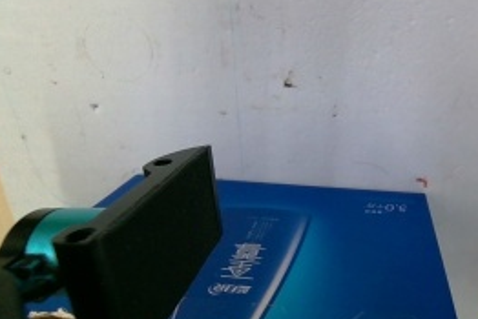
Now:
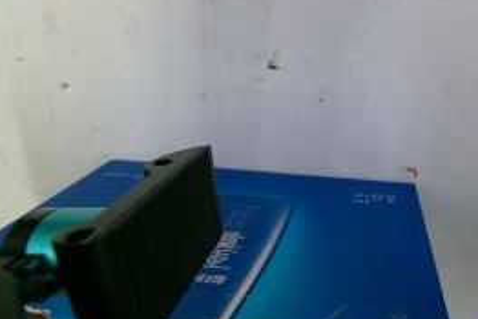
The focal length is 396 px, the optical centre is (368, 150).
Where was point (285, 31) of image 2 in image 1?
[299, 51]
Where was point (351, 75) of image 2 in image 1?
[362, 91]
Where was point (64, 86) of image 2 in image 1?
[94, 106]
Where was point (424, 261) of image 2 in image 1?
[435, 269]
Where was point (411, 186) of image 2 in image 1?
[421, 196]
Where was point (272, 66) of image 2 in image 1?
[288, 84]
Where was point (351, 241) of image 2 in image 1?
[365, 251]
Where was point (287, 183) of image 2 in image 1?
[303, 194]
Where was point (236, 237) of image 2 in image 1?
[257, 249]
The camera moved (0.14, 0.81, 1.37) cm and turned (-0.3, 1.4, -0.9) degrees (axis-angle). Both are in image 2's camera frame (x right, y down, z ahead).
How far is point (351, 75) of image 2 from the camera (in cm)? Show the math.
In image 1: (362, 91)
Lens distortion: small
Without the rotation = (362, 91) rotated by (0.3, -1.4, 0.9) degrees = (353, 89)
Shift in y = 89 - 75 = 14 px
Pixels from centre = 89 - 150 = -61 px
Depth = (focal length · move down - pixels from centre · move ahead) / shift = (396 · 0.81 - (-61) · 1.37) / 14 = (320.76 - (-83.57)) / 14 = 404.33 / 14 = 28.9 cm
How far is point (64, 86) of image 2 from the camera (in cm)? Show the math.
In image 1: (94, 106)
Lens distortion: small
Without the rotation = (94, 106) rotated by (0.3, -1.4, 0.9) degrees = (80, 99)
Shift in x = 80 - 64 = 16 px
Pixels from centre = 80 - 368 = -288 px
Depth = (focal length · move right - pixels from centre · move ahead) / shift = (396 · 0.14 - (-288) · 1.37) / 16 = (55.44 - (-394.56)) / 16 = 450 / 16 = 28.1 cm
